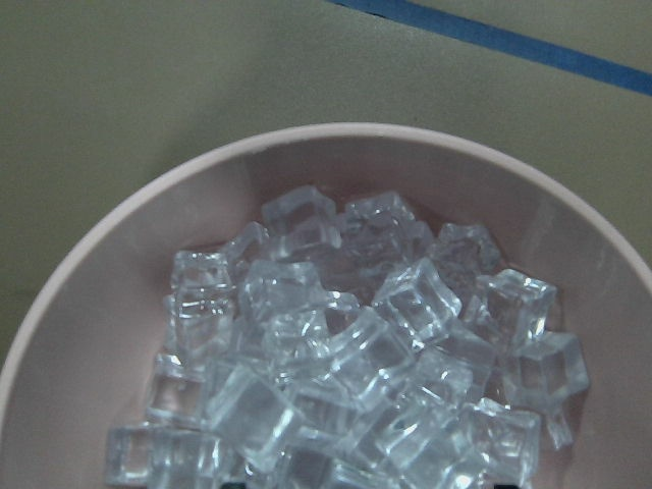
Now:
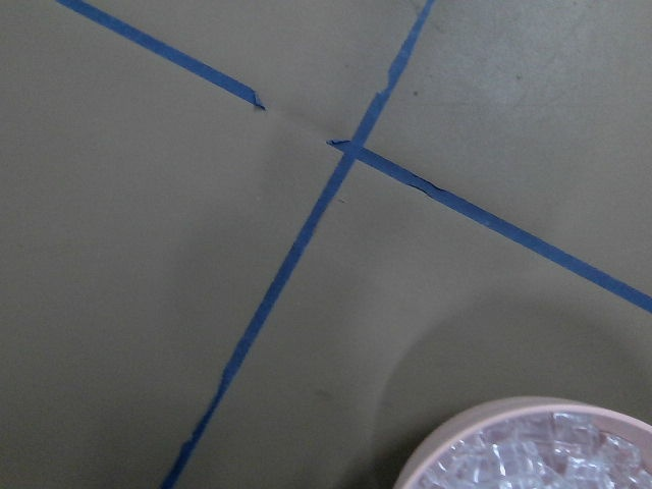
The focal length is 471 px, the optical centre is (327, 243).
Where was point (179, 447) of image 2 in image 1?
out of view
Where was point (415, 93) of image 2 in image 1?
out of view
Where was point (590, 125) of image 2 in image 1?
out of view
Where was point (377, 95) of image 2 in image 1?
out of view
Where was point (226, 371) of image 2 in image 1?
out of view
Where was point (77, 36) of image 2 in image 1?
out of view
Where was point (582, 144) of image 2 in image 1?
out of view
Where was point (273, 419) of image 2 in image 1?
out of view
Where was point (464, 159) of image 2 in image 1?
out of view
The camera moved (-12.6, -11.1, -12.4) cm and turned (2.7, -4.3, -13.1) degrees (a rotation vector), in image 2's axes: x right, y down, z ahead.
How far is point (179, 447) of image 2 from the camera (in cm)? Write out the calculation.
Match in image 1: out of view, so can't triangulate
Depth by eye ~ 35.9 cm
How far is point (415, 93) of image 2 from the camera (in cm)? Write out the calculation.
Match in image 1: out of view, so can't triangulate
Depth by eye ~ 34.7 cm
